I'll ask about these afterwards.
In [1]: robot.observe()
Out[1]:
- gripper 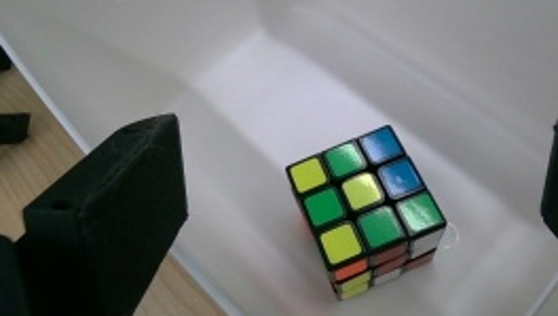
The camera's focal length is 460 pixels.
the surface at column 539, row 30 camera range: 20.3 cm
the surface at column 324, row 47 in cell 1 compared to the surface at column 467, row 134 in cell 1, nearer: the surface at column 467, row 134 in cell 1
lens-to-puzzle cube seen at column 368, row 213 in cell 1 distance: 20.4 cm
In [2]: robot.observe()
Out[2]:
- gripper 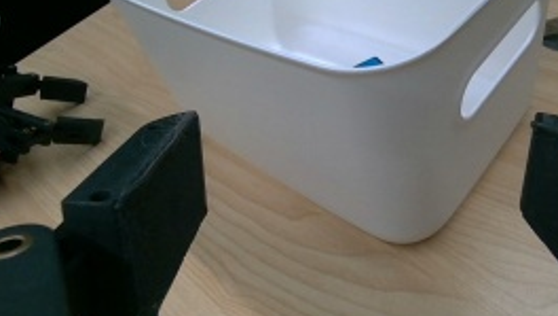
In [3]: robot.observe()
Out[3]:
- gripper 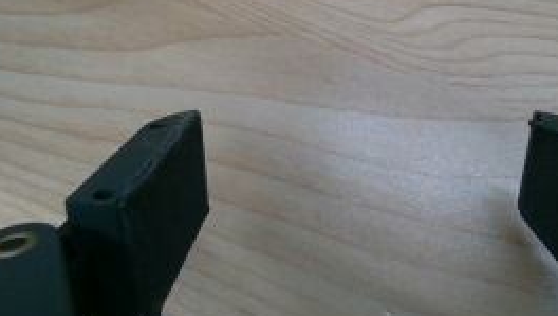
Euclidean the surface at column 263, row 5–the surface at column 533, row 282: 11.1 cm
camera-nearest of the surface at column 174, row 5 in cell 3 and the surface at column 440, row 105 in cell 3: the surface at column 440, row 105 in cell 3
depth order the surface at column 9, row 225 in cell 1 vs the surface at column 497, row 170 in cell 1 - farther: the surface at column 9, row 225 in cell 1
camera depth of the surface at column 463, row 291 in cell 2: 25.0 cm
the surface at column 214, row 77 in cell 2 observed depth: 25.8 cm
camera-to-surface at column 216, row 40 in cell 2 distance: 22.0 cm
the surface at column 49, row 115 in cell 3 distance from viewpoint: 14.8 cm
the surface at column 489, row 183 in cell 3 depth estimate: 11.0 cm
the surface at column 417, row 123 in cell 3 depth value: 12.0 cm
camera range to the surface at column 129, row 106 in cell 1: 29.1 cm
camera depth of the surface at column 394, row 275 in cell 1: 23.5 cm
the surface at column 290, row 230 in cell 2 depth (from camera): 31.3 cm
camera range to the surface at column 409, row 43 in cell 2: 37.8 cm
